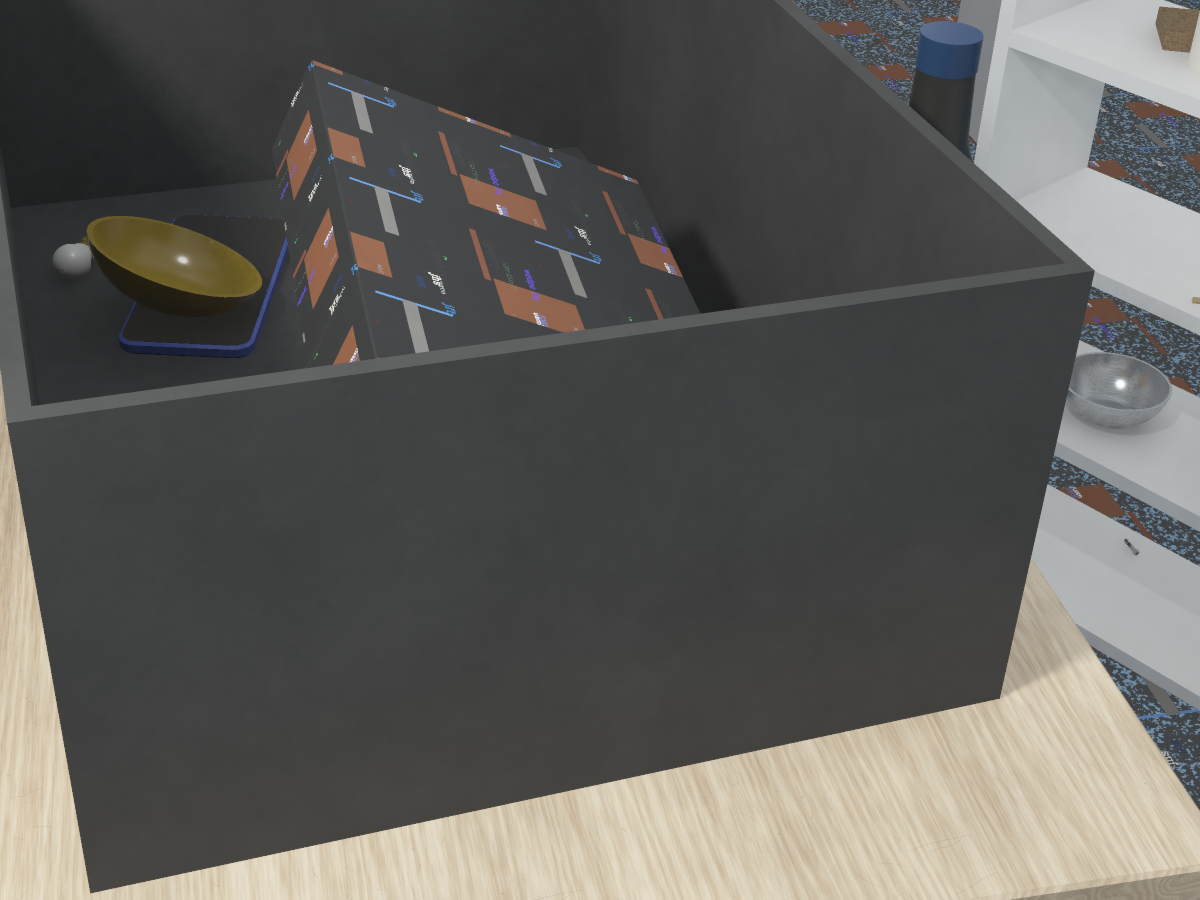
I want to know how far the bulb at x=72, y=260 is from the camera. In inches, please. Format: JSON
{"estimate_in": 42.1}
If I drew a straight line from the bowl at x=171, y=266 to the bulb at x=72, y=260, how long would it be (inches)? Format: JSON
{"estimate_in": 2.4}
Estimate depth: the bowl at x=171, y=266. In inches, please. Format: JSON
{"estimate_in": 42.0}
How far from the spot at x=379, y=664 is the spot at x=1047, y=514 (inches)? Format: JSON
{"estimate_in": 68.7}
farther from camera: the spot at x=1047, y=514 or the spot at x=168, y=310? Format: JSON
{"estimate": "spot at x=1047, y=514"}
